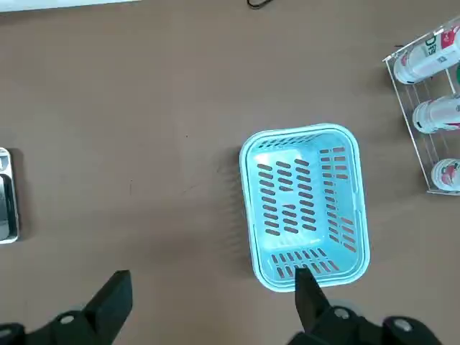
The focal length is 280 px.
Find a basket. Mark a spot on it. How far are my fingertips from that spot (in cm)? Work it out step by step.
Where the fingertips would meet: pixel (215, 271), depth: about 15.6 cm
Basket: pixel (302, 177), depth: about 60.7 cm
Forward = object depth - fingertip depth = 60.7 - 15.6 = 45.1 cm
Right of the fingertips: about 16.6 cm
Down from the fingertips: about -4.5 cm
Total distance = sqrt(forward^2 + right^2 + down^2) = sqrt(45.1^2 + 16.6^2 + (-4.5)^2) = 48.3 cm
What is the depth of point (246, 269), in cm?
61.6
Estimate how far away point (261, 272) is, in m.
0.487
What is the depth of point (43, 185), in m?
0.603
